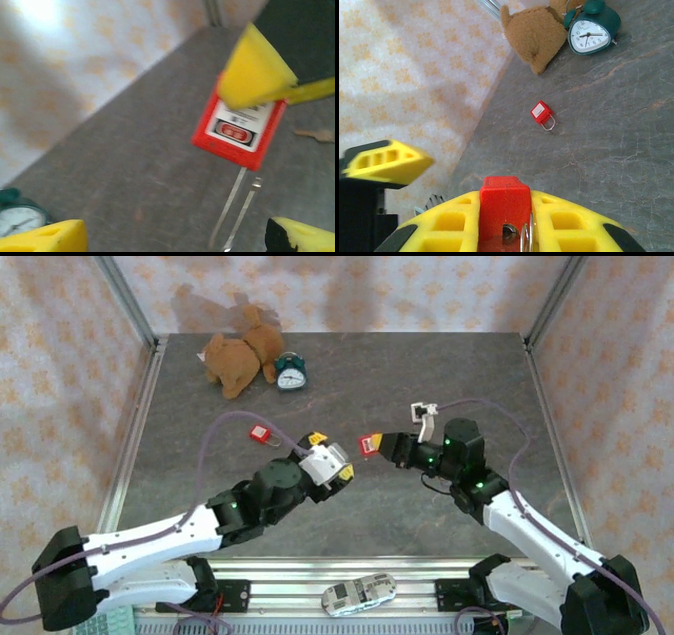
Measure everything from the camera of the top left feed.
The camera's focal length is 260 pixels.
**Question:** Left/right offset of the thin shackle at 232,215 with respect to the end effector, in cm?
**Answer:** right: 7.8

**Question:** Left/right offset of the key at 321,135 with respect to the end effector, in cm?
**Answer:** right: 21.5

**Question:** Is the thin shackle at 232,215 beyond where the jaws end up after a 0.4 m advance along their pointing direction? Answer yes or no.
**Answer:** No.

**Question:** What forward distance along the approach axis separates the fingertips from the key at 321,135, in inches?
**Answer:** 10.4

